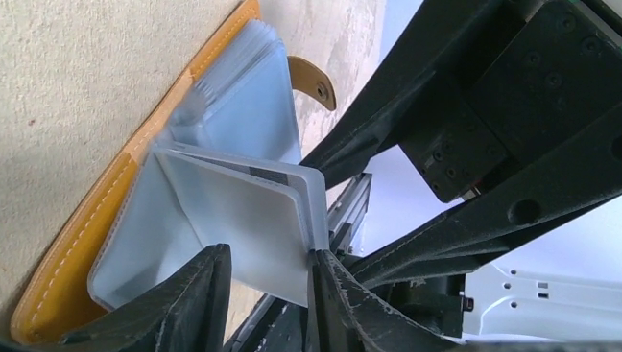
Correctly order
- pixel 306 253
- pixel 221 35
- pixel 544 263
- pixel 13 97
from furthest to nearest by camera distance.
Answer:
pixel 544 263 > pixel 221 35 > pixel 306 253 > pixel 13 97

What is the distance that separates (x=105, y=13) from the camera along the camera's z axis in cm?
11.0

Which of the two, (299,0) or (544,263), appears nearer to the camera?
(299,0)

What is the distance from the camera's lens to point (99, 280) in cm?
11.0

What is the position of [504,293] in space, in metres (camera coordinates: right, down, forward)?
(0.182, 0.112, 0.393)

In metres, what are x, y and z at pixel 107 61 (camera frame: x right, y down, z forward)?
(-0.057, -0.032, 0.114)

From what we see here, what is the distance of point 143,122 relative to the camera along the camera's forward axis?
0.436 feet

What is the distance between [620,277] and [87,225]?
0.77 metres

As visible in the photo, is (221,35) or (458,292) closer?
(221,35)

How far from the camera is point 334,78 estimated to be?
386 millimetres

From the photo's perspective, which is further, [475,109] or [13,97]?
[475,109]

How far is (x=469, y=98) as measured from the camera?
0.558 feet

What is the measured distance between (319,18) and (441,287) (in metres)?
0.28

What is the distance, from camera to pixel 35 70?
9.3 centimetres

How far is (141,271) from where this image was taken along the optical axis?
12.9 cm

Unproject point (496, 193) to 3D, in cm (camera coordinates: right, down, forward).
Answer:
(6.2, 0.6, 14.1)

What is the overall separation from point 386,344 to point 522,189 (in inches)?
3.64

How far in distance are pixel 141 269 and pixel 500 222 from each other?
11.9cm

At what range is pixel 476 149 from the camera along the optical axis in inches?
6.94

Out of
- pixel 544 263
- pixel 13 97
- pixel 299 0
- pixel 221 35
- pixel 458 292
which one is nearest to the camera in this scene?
pixel 13 97

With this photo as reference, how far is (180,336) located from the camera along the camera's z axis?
0.08 m

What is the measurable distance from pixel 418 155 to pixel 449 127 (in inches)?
0.99
